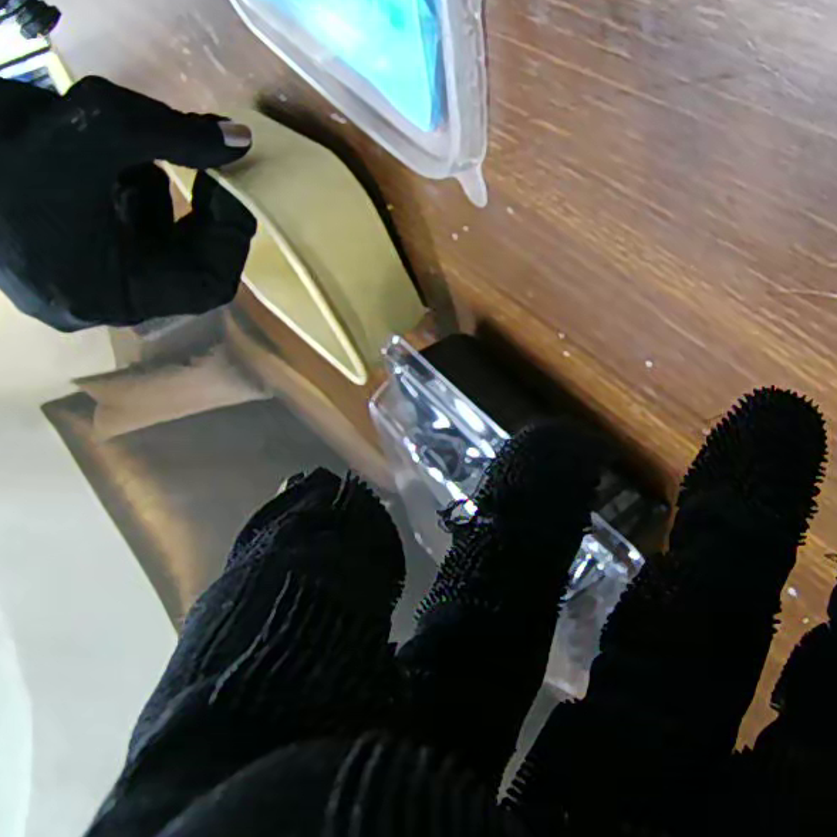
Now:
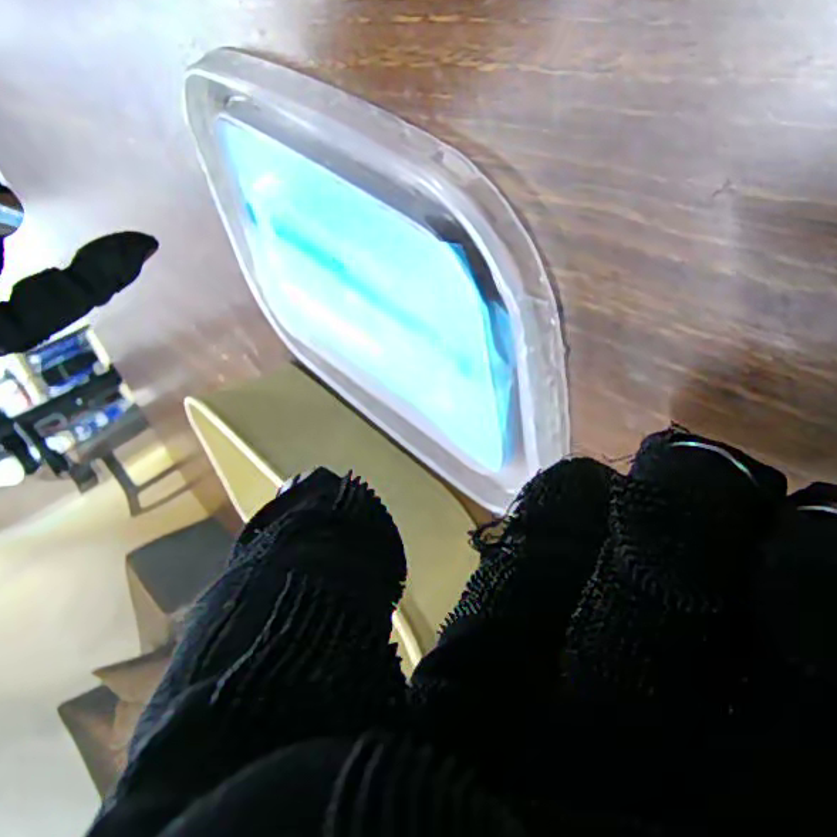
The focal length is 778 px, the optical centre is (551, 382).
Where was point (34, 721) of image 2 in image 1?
[18, 417]
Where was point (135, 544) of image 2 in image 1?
hidden
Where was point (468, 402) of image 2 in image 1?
[401, 61]
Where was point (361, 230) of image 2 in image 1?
out of view
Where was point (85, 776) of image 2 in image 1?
[72, 464]
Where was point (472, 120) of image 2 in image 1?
out of view
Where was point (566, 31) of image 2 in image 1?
out of view
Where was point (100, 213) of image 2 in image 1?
out of view
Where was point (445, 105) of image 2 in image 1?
out of view
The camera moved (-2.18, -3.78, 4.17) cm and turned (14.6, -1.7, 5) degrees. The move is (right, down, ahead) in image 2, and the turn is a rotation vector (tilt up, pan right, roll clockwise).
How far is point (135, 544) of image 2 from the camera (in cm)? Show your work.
In image 1: hidden, so can't triangulate
Depth: about 87.3 cm
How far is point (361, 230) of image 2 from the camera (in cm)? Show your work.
In image 1: out of view, so can't triangulate
Depth: about 22.7 cm
